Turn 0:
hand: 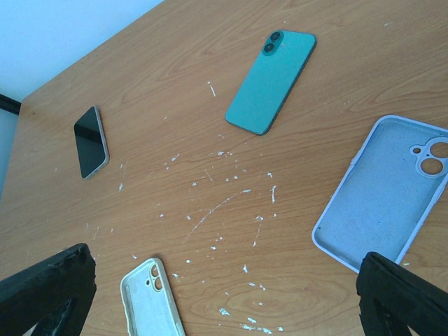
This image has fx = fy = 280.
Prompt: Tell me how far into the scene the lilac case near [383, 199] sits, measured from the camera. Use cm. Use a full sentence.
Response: The estimated depth of the lilac case near [383, 199] from the camera is 25.9 cm.

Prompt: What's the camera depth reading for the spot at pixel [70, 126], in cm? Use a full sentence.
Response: Seen from the camera, the spot at pixel [70, 126] lies at a depth of 59.7 cm.

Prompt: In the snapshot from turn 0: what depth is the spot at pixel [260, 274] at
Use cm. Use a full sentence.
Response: Measured from the camera, the spot at pixel [260, 274] is 29.9 cm away.

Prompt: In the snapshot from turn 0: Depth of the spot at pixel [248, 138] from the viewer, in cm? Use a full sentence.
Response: Relative to the camera, the spot at pixel [248, 138] sits at a depth of 35.9 cm.

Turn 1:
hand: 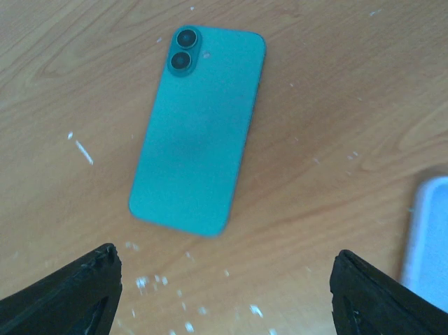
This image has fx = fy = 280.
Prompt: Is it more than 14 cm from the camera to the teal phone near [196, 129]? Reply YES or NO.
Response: YES

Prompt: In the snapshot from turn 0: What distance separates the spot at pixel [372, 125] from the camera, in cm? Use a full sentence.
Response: The depth at the spot at pixel [372, 125] is 28.7 cm.

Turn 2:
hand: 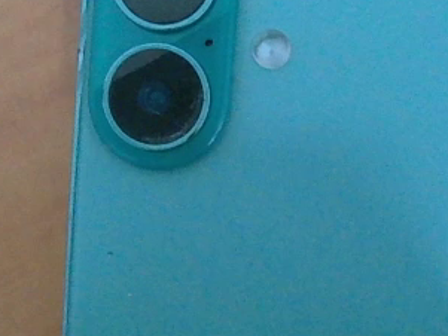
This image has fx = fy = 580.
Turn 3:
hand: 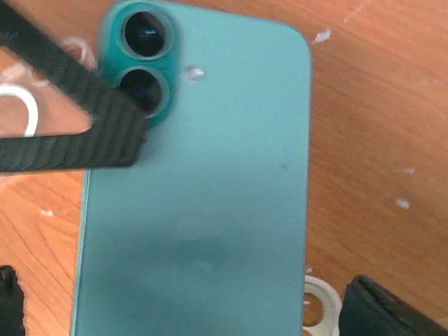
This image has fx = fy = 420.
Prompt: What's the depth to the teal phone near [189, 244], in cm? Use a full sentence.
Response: The camera's distance to the teal phone near [189, 244] comes out to 11.8 cm.

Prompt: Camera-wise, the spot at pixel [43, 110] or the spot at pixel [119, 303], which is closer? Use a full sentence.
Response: Of the spot at pixel [43, 110] and the spot at pixel [119, 303], the shallower in depth is the spot at pixel [119, 303].

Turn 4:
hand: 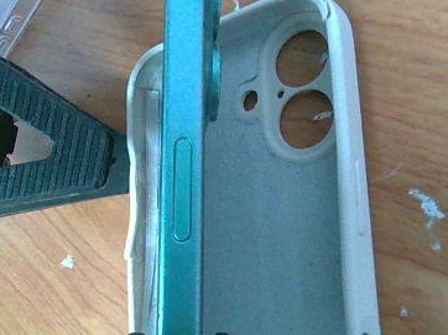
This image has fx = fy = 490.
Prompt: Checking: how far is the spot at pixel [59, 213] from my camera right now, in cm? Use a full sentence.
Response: Judging by eye, the spot at pixel [59, 213] is 19.5 cm from the camera.

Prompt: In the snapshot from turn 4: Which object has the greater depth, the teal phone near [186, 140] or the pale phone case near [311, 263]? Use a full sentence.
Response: From the camera's viewpoint, the farther of the teal phone near [186, 140] and the pale phone case near [311, 263] is the pale phone case.

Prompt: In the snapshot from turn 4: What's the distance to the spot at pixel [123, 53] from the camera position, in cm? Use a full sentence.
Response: Looking through the camera, the spot at pixel [123, 53] is about 18.4 cm away.

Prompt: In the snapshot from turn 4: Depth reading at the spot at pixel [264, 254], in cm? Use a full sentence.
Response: In camera coordinates, the spot at pixel [264, 254] has a depth of 13.6 cm.

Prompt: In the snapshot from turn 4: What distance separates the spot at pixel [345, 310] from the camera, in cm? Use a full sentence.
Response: The distance between the lens and the spot at pixel [345, 310] is 11.4 cm.

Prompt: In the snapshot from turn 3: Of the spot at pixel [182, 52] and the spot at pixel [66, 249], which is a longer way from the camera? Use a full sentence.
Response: Measured from the camera, the farther of the spot at pixel [182, 52] and the spot at pixel [66, 249] is the spot at pixel [66, 249].

